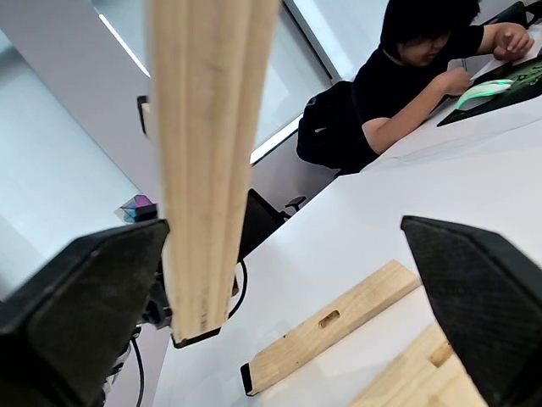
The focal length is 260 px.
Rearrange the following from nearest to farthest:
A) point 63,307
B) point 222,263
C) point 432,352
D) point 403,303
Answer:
point 63,307 → point 222,263 → point 432,352 → point 403,303

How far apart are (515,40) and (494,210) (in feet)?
2.465

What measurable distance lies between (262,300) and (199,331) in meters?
0.334

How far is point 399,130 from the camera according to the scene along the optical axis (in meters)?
0.789

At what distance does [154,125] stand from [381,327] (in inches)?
10.98

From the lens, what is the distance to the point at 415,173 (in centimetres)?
53.0

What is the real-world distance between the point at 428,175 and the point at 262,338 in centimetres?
41.9

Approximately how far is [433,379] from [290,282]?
30.7 cm

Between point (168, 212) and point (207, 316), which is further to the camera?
point (207, 316)

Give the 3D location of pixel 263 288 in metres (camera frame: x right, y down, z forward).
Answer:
(-0.023, 0.151, 0.530)

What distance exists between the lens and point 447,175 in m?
0.445

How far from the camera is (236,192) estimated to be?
4.81 inches

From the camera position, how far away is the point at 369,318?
0.930 ft

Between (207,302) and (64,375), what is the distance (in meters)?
0.108

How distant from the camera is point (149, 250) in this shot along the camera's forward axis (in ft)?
0.259

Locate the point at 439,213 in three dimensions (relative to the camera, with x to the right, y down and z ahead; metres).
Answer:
(0.236, -0.004, 0.371)

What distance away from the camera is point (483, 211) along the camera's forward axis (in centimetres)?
31.8

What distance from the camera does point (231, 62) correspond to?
0.094 metres

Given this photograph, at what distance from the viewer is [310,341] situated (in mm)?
298

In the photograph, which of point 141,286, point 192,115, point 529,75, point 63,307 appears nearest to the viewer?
point 63,307

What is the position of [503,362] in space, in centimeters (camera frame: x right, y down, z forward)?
(4.7, 3.0, 5.2)

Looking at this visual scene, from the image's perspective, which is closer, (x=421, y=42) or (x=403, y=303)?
(x=403, y=303)
